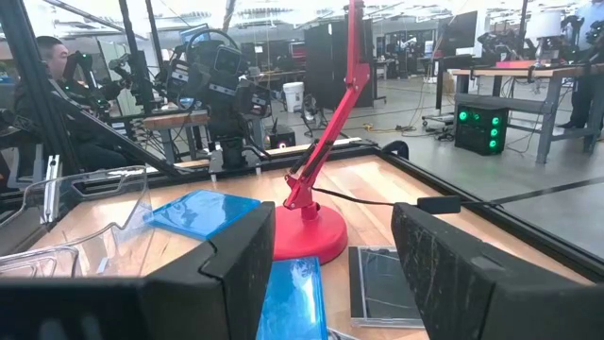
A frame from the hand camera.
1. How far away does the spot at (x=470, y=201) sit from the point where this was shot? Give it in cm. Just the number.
48.2
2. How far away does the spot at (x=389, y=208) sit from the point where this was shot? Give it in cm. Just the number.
52.4
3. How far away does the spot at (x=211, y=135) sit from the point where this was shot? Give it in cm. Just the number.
70.8
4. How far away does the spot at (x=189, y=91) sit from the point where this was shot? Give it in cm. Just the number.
55.4
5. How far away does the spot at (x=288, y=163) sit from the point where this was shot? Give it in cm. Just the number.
81.5
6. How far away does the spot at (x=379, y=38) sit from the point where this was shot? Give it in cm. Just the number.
437.9
